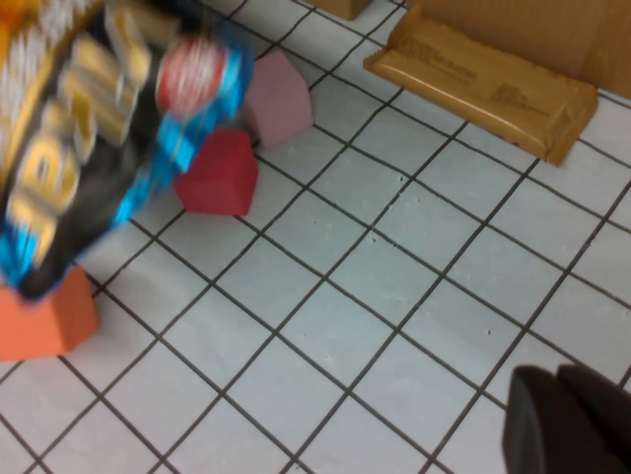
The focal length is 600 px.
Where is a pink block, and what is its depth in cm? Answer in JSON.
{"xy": [278, 94], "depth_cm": 34.3}
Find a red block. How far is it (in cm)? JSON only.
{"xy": [218, 173], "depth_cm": 31.6}
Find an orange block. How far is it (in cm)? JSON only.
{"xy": [44, 316], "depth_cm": 27.0}
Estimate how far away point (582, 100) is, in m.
0.353
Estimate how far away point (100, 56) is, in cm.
23.1
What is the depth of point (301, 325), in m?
0.308
